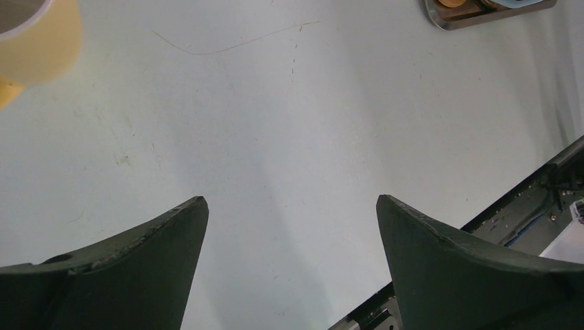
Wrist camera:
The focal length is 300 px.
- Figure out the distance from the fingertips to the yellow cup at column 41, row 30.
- Approximately 142mm.
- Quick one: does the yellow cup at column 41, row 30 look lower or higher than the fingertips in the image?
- Higher.
